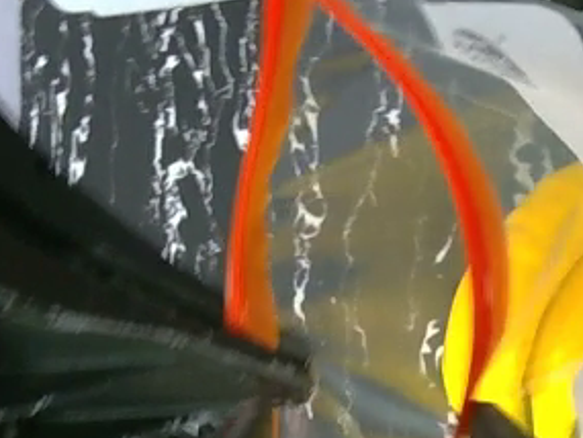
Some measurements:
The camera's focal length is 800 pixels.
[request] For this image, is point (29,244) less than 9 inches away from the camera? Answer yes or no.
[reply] Yes.
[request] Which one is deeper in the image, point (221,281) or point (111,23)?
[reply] Point (111,23).
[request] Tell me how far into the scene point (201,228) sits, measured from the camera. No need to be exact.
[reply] 24 inches.
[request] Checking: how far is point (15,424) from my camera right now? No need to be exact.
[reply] 8 inches.
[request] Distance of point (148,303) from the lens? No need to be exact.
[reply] 7 inches.
